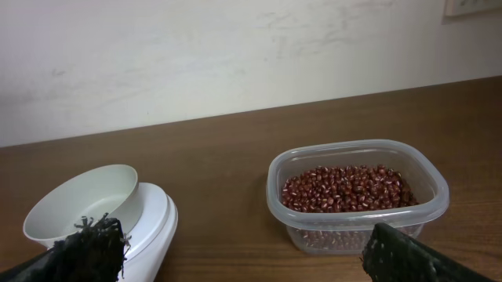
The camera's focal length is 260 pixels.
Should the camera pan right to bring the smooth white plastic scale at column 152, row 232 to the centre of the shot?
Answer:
no
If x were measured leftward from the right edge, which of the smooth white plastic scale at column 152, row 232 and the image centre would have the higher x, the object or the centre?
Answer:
the object
